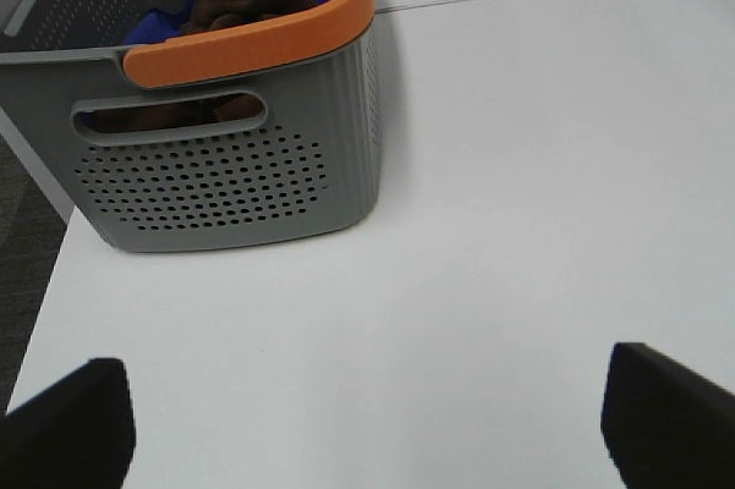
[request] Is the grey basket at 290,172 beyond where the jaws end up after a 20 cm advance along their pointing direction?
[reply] Yes.
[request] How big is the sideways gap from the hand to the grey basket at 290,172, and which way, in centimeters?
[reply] 5 cm left.
